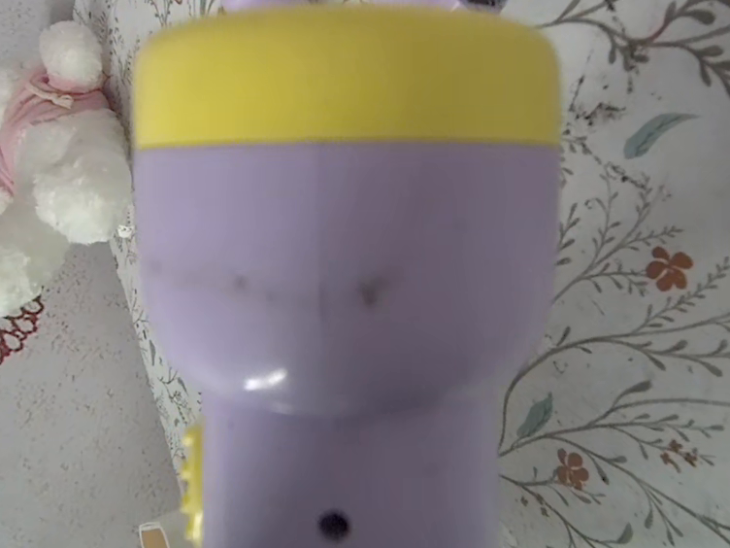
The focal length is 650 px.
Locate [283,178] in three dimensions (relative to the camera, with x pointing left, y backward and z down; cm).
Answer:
(0.8, -6.1, -0.8)

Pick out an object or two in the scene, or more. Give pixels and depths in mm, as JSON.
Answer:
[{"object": "lilac flashlight", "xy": [347, 265], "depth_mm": 61}]

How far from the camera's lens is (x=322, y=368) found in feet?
0.207

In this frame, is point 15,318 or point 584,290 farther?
point 15,318

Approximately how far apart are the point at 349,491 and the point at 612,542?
214 millimetres

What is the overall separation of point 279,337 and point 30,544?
2.623 feet

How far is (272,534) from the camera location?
6.8cm

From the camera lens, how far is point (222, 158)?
0.063 m

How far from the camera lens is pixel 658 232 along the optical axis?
20.5 centimetres

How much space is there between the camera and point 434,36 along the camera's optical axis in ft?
0.199

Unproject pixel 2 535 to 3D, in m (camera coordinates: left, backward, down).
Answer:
(0.399, -0.707, 0.268)

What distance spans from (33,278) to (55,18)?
362 mm

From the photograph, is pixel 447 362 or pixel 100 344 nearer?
pixel 447 362

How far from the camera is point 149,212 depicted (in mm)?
69

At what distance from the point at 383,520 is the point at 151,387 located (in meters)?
0.749

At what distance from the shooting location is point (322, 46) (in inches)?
2.36

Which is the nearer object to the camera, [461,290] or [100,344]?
[461,290]

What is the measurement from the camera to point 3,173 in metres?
0.633
